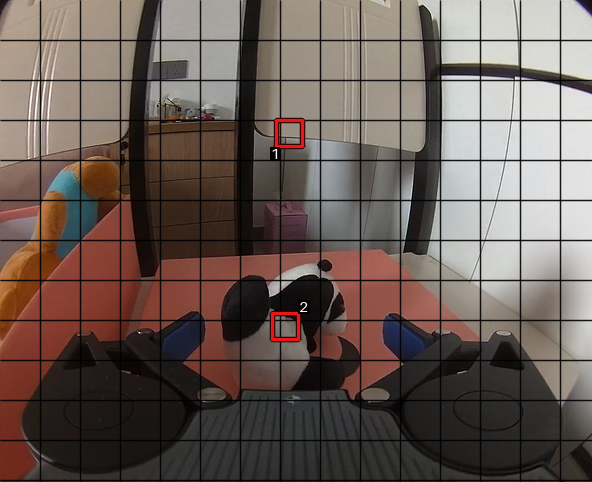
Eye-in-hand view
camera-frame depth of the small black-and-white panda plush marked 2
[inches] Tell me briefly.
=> That's 5.8 in.
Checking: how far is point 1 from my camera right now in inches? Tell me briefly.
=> 13.3 in.
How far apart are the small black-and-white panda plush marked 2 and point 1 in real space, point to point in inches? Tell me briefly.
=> Straight line: 10.6 in.
